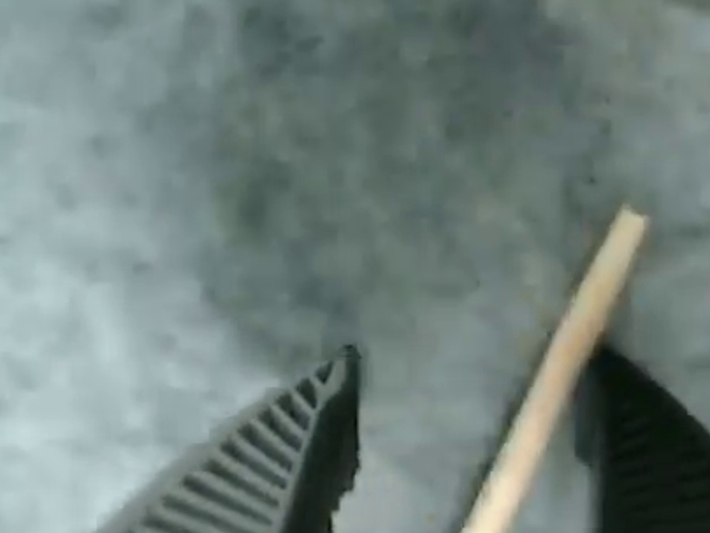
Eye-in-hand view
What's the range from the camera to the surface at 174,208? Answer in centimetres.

About 11.8 centimetres from the camera.

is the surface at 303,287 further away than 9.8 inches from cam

Nope.

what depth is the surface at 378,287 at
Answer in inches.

I'd say 4.8 inches.

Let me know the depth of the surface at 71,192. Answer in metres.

That's 0.118 metres.

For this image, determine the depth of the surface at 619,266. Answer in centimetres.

About 11.6 centimetres.

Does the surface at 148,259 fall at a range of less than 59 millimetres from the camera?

Nope.

